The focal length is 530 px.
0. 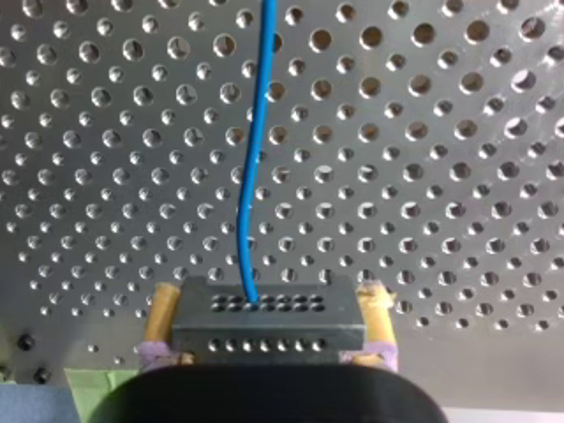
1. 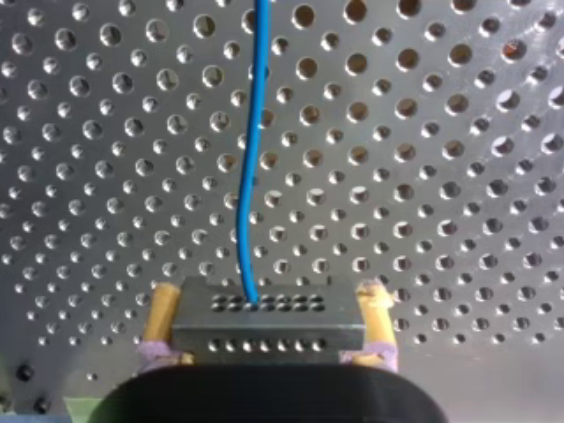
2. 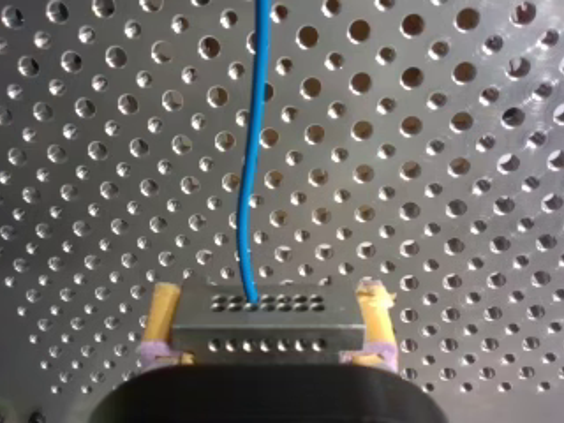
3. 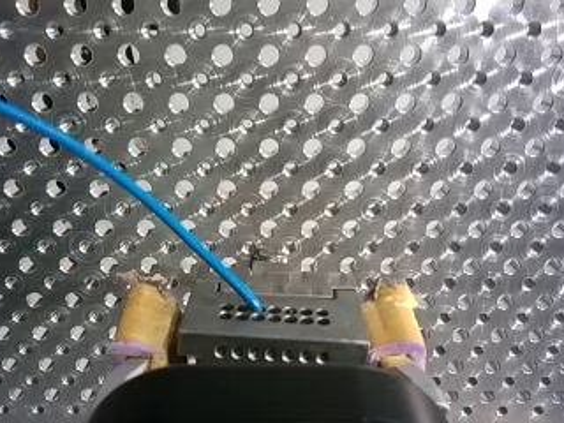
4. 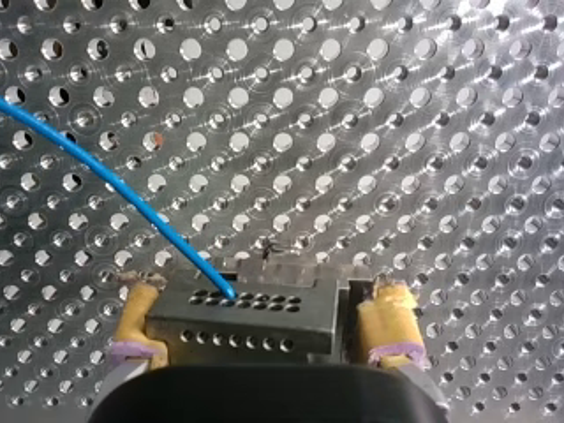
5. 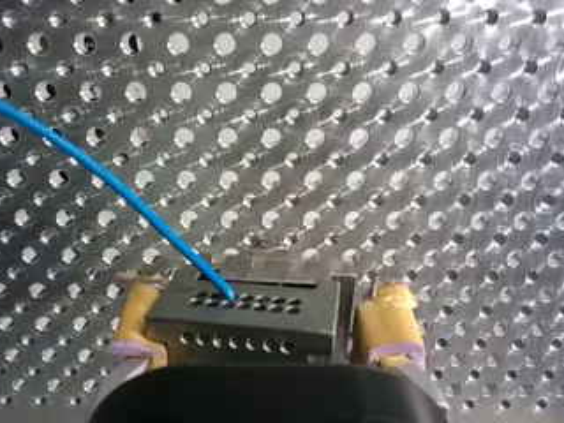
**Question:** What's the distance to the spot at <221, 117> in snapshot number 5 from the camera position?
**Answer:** Roughly 24.2 cm.

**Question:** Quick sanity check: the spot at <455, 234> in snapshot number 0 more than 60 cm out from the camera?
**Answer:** No.

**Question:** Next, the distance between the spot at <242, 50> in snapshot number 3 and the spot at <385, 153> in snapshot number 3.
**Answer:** Roughly 8.0 cm.

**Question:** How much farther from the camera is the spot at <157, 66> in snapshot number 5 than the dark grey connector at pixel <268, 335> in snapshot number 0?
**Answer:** 12.3 cm.

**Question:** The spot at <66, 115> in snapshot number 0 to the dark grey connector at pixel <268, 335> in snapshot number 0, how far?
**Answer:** Roughly 18.3 cm.

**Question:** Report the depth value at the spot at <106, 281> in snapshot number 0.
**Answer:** Roughly 29.7 cm.

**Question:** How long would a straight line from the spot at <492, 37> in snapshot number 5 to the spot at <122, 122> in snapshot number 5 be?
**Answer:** Roughly 16.7 cm.

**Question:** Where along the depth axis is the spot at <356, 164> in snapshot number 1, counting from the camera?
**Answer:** Roughly 24.1 cm.

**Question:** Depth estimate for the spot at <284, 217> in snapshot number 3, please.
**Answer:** Roughly 25.8 cm.

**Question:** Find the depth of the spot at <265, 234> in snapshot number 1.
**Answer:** Roughly 26.4 cm.

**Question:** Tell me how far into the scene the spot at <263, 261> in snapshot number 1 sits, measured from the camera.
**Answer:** Roughly 27.3 cm.

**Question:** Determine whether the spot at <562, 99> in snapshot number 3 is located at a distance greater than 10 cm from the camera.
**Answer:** Yes.

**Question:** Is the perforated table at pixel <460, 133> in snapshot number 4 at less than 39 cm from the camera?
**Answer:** Yes.

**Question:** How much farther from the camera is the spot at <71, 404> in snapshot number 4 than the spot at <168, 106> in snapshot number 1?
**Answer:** 6.3 cm.

